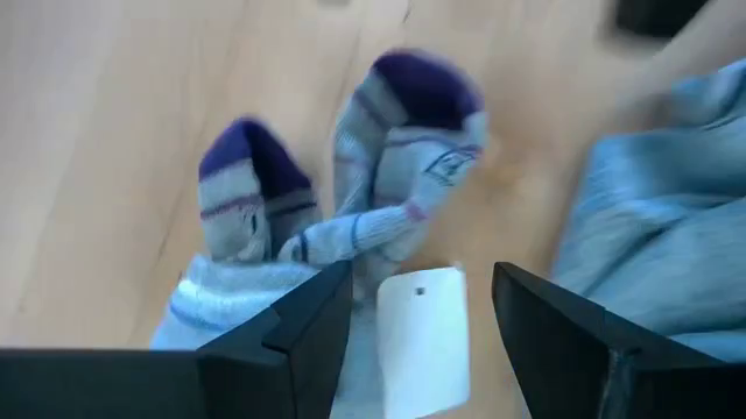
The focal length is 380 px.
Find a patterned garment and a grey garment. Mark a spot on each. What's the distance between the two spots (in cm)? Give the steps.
Patterned garment: at (410, 134), depth ~ 11.3 cm
Grey garment: at (651, 260), depth ~ 12.2 cm
Difference in the image plane ~ 8.8 cm
Depth difference = 12.2 - 11.3 = 0.9 cm
Total distance = sqrt(difference in the image plane**2 + depth difference**2) = sqrt(8.8**2 + 0.9**2) = 8.8 cm
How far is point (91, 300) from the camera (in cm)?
15.9
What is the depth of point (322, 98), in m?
0.154
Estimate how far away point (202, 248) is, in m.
0.156
